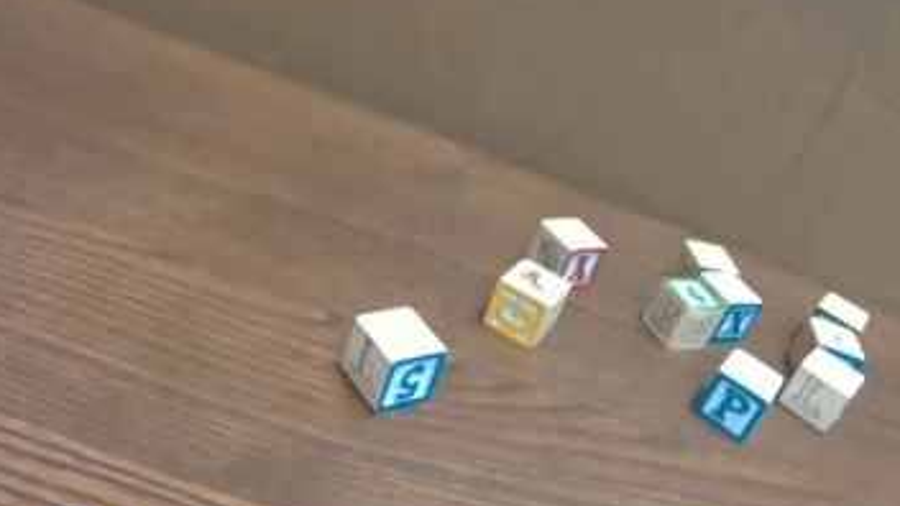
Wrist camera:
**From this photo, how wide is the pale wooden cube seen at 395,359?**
about 3.9 centimeters

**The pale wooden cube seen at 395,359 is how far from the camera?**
about 34.0 centimeters

